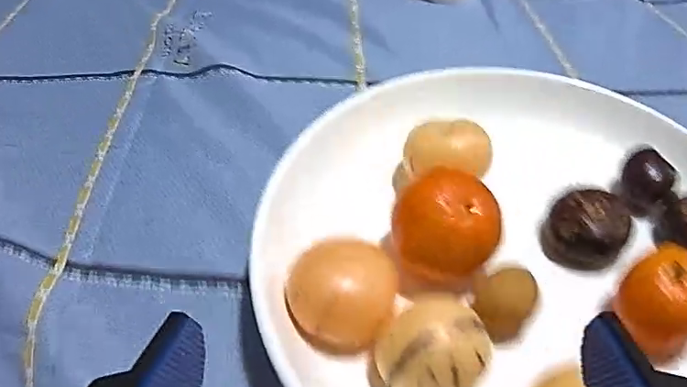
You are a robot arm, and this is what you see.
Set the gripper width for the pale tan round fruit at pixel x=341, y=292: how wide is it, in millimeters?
About 39 mm.
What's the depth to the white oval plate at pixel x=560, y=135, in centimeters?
About 31 cm.
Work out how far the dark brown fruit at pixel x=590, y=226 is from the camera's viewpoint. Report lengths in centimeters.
About 24 cm.
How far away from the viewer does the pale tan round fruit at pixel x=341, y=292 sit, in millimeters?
About 196 mm.
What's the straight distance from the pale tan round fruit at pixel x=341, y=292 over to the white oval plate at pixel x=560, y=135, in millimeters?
About 174 mm.
